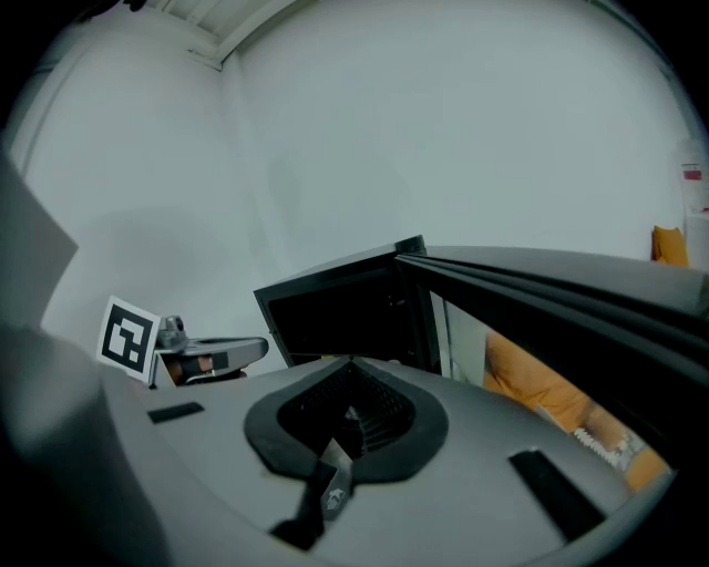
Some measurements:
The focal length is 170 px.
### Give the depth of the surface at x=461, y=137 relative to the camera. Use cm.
39.3 centimeters

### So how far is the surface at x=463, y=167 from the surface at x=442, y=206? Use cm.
15.0 centimeters

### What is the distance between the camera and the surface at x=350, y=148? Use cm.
51.4 centimeters

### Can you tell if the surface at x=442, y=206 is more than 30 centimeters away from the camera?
yes

